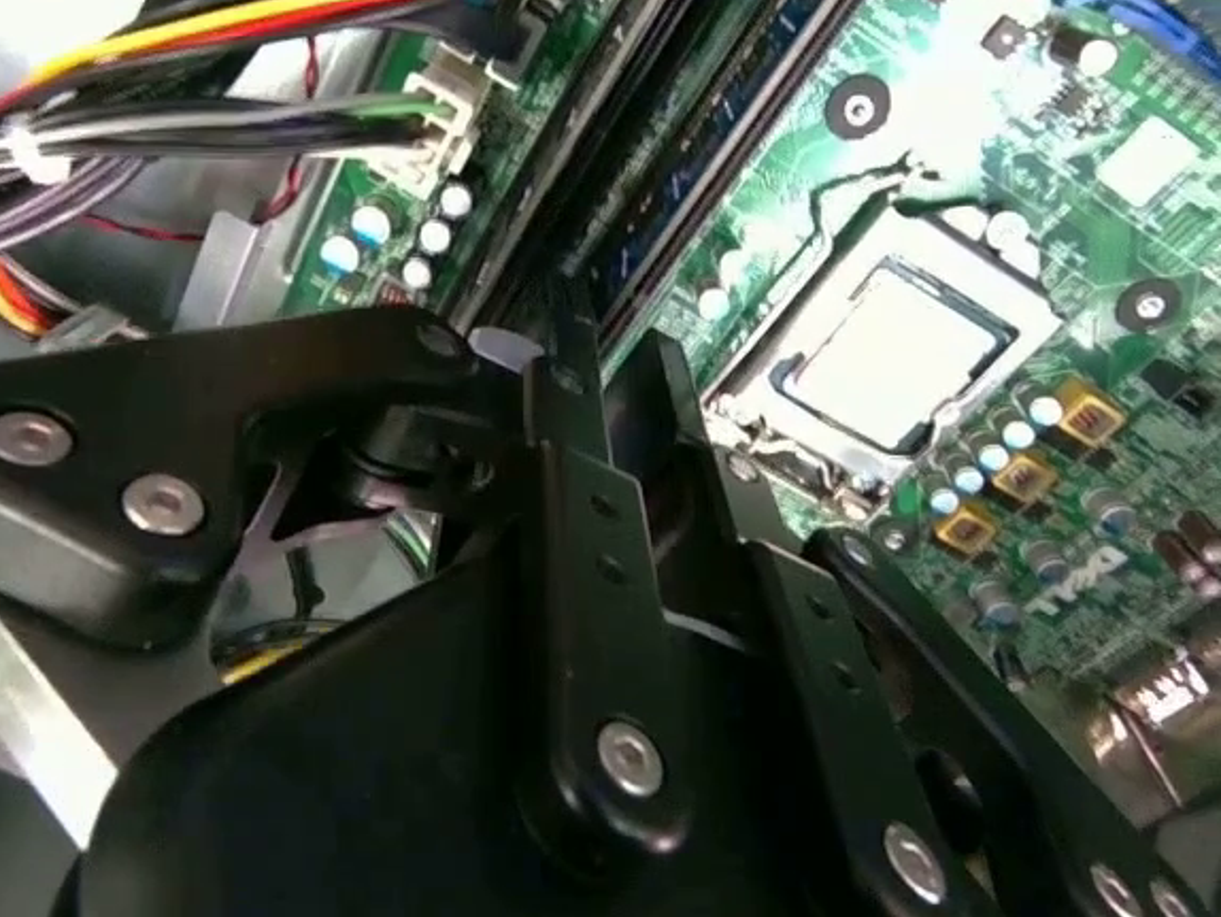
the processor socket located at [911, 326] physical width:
54 mm.
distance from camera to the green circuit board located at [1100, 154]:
155 mm.
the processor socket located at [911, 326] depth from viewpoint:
172 mm.
